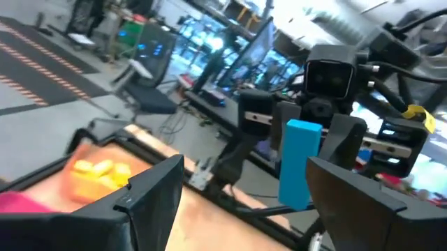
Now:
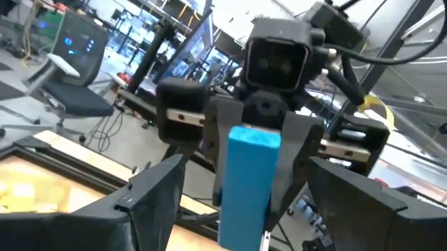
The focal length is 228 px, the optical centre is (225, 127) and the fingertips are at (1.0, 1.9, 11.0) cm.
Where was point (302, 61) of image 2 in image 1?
[349, 76]
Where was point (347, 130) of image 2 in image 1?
[388, 130]
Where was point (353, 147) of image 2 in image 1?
[396, 144]
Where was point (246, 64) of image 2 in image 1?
[305, 79]
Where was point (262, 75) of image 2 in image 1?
[317, 87]
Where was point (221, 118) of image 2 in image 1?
[284, 118]
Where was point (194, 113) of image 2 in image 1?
[265, 114]
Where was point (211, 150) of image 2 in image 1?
[276, 142]
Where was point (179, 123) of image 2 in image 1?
[252, 122]
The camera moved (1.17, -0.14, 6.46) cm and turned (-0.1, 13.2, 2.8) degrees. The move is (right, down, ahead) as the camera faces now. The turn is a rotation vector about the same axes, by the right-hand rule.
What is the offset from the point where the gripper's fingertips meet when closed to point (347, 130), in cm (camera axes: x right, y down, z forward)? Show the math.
In image 1: (388, 130)
Lens distortion: too large to triangulate
Depth by eye: about 17.8 cm
Right of the camera = (x - centre x) * depth / focal length = (347 - 225) * 17.8 / 228 = 9.5 cm
Down from the camera = (y - centre y) * depth / focal length = (130 - 127) * 17.8 / 228 = 0.2 cm
Offset = (right, down, depth) - fingertips = (9.5, 0.2, 17.8) - (1.0, 1.9, 11.0) = (8.5, -1.7, 6.8) cm
Between the fingers? no
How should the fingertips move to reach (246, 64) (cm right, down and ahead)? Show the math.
In image 1: (305, 79)
Lens distortion: small
Corrected for the turn = (305, 79) rotated by (0.1, -13.2, -2.8) degrees = (247, 79)
Parallax in y = 79 - 64 = 15 px
Pixels from centre = 79 - 127 = -48 px
Depth = (focal length * move down - pixels from centre * move ahead) / parallax = (228 * (-0.14) - (-48) * 6.46) / 15 = (-31.92 - (-310.08)) / 15 = 278.16 / 15 = 18.5 cm
Right of the camera = (x - centre x) * depth / focal length = (246 - 225) * 18.5 / 228 = 1.7 cm
Down from the camera = (y - centre y) * depth / focal length = (64 - 127) * 18.5 / 228 = -5.1 cm
Offset = (right, down, depth) - fingertips = (1.7, -5.1, 18.5) - (1.0, 1.9, 11.0) = (0.7, -7.0, 7.5) cm
Between the fingers? no
